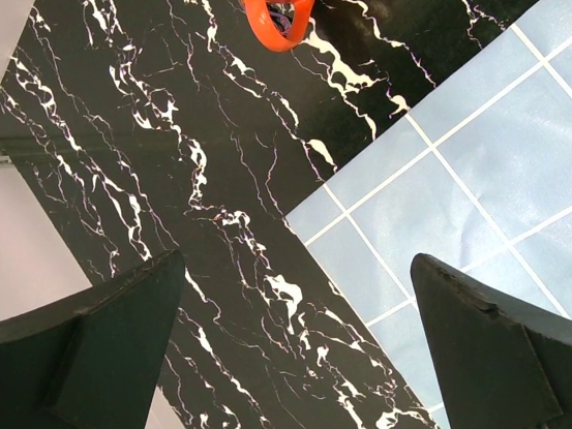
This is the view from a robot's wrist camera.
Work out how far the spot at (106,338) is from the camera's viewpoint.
9.3cm

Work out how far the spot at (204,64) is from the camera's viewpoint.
35.2cm

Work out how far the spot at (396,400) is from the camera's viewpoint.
33.0cm

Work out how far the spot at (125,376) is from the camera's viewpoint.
10.4cm

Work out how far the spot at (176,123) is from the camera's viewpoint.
38.2cm

